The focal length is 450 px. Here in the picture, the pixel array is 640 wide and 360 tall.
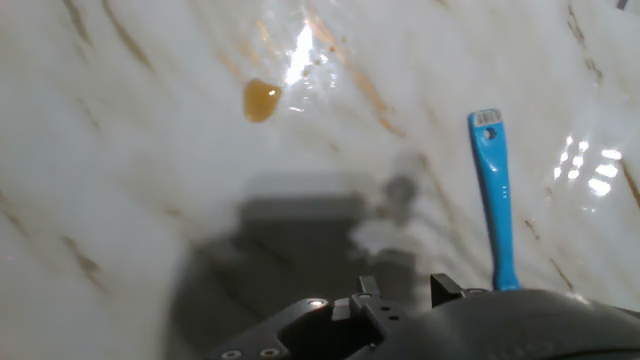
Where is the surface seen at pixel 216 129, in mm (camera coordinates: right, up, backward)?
(-89, 42, -365)

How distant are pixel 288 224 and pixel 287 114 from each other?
9.2 cm

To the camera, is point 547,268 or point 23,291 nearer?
point 23,291

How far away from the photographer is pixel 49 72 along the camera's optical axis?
0.35 meters

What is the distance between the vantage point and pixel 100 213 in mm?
364

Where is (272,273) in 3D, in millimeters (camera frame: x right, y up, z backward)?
(-46, -78, -383)

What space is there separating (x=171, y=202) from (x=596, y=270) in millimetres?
379

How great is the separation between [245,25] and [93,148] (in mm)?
154

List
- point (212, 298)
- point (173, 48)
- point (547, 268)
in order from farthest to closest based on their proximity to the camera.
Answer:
point (547, 268) → point (212, 298) → point (173, 48)

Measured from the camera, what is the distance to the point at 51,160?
35.6 cm

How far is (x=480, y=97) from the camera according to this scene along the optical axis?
382mm

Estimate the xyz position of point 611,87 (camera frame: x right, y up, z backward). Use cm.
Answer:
(24.6, 8.1, -39.2)

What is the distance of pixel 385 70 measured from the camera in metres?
0.37

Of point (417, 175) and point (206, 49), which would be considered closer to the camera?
point (206, 49)

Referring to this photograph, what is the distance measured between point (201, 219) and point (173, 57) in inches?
5.14

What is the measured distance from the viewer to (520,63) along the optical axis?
0.38m

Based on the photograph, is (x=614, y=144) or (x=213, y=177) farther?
(x=614, y=144)

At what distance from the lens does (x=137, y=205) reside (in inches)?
14.42

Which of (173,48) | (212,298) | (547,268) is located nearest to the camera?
(173,48)

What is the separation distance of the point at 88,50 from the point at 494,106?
32.9 cm

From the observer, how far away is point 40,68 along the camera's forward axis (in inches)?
13.67

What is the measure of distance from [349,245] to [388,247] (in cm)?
3.4

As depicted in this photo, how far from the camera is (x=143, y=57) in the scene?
1.160 ft
